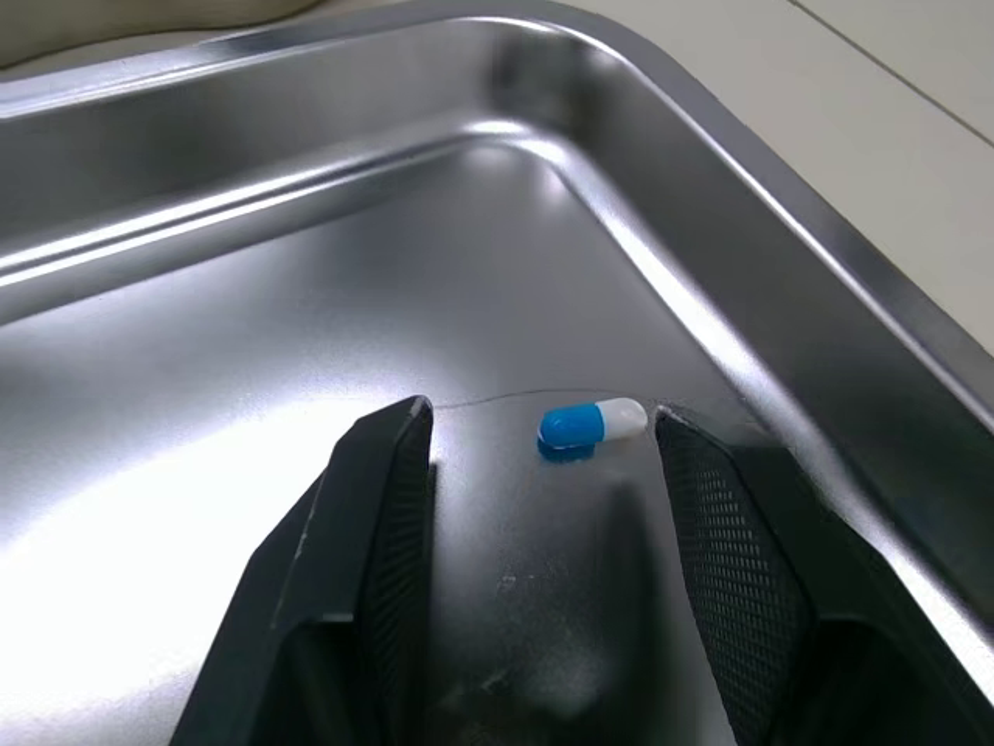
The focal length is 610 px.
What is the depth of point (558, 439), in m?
0.108
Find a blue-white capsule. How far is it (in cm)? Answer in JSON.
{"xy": [581, 426], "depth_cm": 10.9}
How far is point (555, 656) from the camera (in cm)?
9.4
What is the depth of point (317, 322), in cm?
12.3
